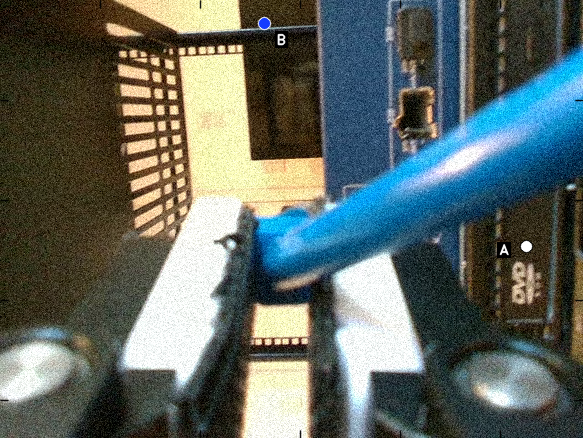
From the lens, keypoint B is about 2174 mm away.
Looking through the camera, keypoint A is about 172 mm away.
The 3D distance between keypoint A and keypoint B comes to 2153 mm.
